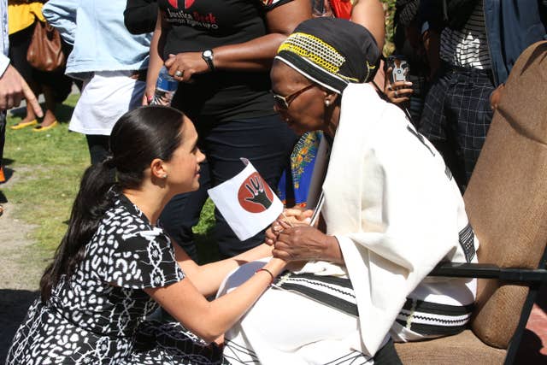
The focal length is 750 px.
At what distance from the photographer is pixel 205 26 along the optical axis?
3.29 m

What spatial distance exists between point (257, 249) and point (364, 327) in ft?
2.26

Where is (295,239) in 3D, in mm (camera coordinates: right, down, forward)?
(69, 182, 2377)

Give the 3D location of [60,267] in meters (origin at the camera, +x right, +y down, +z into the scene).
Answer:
(-0.69, 0.27, 2.43)

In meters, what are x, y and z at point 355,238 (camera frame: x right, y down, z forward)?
(0.26, 0.17, 2.35)

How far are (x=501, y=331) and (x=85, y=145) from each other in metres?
6.39

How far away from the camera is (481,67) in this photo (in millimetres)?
3502

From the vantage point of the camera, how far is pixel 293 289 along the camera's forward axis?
7.86ft

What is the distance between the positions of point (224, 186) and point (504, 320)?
104 cm

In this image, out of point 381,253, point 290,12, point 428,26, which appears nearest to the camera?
point 381,253

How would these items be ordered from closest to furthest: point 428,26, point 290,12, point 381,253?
point 381,253, point 290,12, point 428,26

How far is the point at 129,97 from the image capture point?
4293mm

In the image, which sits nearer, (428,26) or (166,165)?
(166,165)

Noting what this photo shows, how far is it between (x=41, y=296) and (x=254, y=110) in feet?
4.36

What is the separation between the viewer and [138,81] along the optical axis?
4.32 meters

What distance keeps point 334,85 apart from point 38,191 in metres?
4.66

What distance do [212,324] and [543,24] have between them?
2.00 meters

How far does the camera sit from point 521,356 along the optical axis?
3.45 m

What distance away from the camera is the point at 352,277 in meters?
2.36

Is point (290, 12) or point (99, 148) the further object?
point (99, 148)

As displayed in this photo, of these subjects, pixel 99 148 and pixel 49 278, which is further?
pixel 99 148

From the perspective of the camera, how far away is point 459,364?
2445mm

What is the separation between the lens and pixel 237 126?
339 cm
